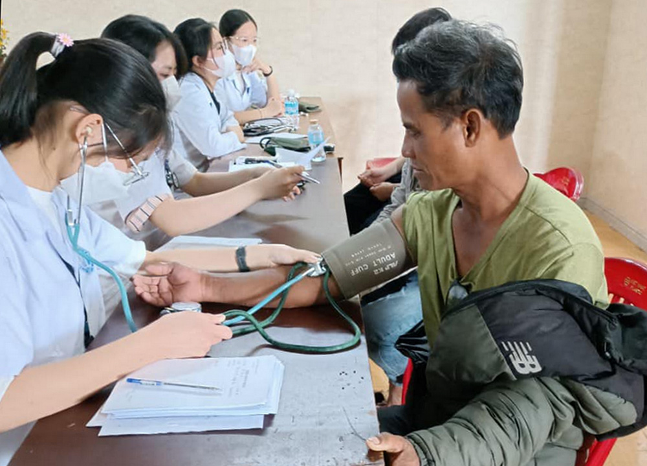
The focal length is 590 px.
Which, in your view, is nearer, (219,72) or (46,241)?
(46,241)

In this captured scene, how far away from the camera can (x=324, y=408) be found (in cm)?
91

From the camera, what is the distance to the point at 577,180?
202cm

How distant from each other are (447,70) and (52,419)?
0.87 m

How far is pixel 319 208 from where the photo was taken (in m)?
1.90

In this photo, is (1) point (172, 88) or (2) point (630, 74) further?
(2) point (630, 74)

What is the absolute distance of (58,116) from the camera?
1.01 m

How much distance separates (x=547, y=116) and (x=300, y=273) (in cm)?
354

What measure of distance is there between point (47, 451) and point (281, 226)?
1.00m

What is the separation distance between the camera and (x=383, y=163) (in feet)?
9.86

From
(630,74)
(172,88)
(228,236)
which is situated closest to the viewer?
(228,236)

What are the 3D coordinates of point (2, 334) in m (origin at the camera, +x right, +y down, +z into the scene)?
(-0.46, 0.14, 0.84)

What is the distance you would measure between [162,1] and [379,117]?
179 centimetres

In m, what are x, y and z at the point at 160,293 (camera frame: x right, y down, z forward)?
(-0.35, 0.13, 1.26)

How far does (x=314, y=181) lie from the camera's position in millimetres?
2191

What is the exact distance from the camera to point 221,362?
3.29ft

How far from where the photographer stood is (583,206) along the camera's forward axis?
4246mm

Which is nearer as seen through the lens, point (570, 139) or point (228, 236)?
point (228, 236)

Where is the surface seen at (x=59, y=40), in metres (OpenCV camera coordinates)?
(-0.47, -0.34, 1.04)

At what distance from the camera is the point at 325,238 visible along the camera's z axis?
5.30ft

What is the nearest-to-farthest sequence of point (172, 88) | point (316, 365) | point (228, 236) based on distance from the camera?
point (316, 365) → point (228, 236) → point (172, 88)

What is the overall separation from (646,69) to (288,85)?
237 cm

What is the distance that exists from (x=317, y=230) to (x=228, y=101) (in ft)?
7.02
